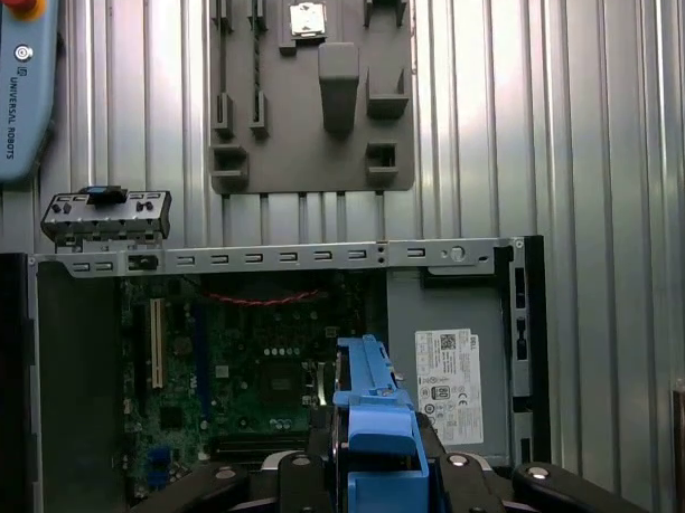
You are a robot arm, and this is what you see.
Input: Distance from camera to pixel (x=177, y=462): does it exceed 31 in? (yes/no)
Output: No.
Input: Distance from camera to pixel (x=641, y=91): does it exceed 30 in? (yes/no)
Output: No.
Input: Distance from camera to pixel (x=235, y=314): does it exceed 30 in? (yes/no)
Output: No.
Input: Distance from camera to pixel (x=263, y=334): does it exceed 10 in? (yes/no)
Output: Yes.
